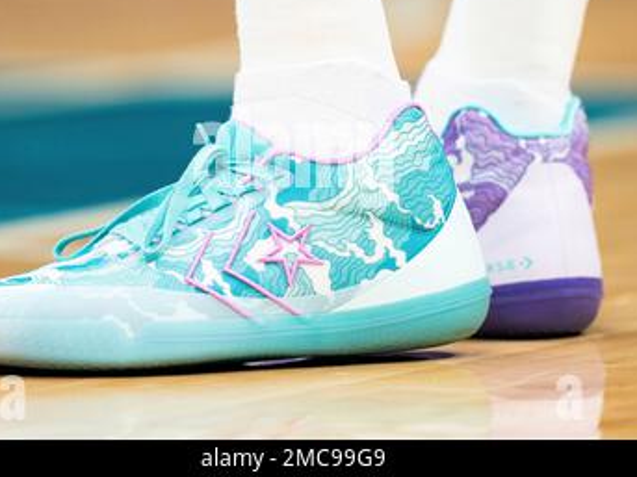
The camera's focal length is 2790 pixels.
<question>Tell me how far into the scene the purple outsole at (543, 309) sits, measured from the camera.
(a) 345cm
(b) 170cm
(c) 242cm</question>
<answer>b</answer>
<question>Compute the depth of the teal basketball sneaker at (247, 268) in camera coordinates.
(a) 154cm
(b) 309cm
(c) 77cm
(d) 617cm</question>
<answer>a</answer>
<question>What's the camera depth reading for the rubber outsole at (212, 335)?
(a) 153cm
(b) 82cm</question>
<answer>a</answer>
